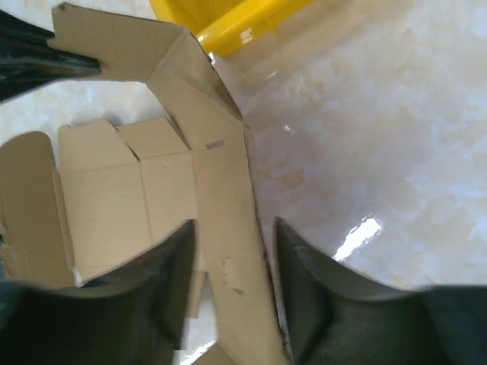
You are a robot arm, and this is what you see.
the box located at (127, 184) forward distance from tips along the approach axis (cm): 10
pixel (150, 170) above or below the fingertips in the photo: above
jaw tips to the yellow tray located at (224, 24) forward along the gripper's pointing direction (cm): 12
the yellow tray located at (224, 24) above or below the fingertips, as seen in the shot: above
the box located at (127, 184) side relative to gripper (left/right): left
